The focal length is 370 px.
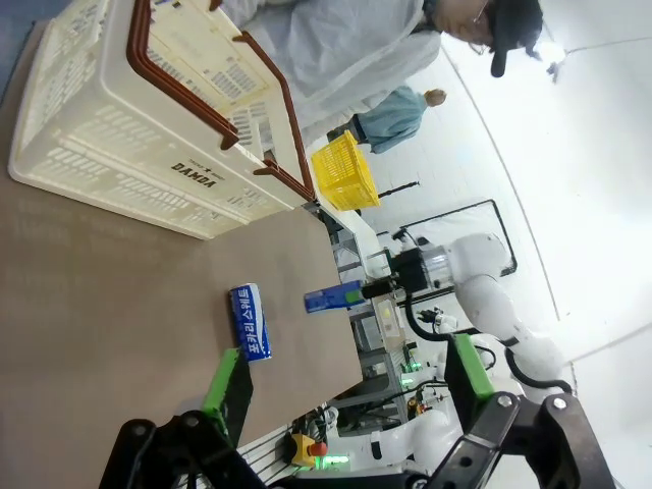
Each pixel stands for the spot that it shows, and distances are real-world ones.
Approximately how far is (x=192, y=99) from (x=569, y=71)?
5170 millimetres

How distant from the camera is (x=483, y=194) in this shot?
13.372 ft

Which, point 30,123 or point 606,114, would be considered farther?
point 606,114

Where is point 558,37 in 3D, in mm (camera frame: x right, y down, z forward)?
(3135, -2880, 3685)

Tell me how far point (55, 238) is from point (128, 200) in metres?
0.11

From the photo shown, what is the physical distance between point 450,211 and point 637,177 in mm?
2521

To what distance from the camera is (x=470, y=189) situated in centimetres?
414.2

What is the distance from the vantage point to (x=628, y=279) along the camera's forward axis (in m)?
3.26

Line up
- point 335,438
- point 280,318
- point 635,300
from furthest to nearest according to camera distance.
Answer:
1. point 635,300
2. point 335,438
3. point 280,318

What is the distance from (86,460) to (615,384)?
4.77m

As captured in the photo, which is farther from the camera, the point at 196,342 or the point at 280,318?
the point at 280,318

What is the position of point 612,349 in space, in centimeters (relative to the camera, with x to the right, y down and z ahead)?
(328.2, 114.4, 322.2)

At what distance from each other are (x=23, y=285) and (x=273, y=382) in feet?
1.65

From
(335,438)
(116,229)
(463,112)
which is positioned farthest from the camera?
(463,112)

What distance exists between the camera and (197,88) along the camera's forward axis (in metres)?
0.57

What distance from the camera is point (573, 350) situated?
135.30 inches

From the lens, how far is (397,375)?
2.52 m

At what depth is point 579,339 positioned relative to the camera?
135.01 inches

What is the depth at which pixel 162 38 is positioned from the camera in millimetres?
439

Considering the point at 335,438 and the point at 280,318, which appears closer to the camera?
the point at 280,318

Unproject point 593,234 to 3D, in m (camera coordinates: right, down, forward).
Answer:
(3.094, -0.179, 3.504)

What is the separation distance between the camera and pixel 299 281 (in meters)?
0.97

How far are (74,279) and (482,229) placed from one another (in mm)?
4269
